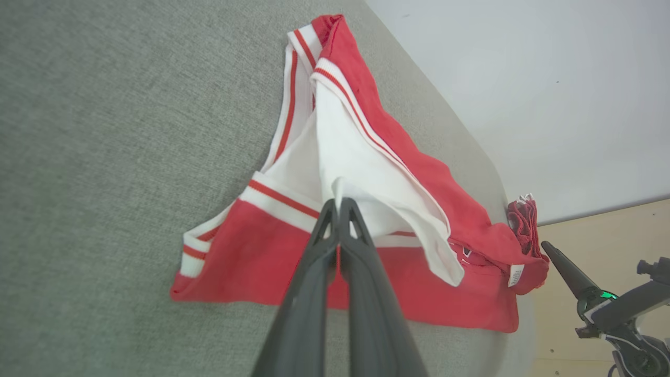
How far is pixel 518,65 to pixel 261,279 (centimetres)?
74.7 cm.
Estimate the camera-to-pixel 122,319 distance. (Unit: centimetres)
9.4 cm.
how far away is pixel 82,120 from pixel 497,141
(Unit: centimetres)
93.4 cm.
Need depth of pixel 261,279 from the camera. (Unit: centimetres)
12.9 cm.
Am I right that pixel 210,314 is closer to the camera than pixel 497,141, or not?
Yes.
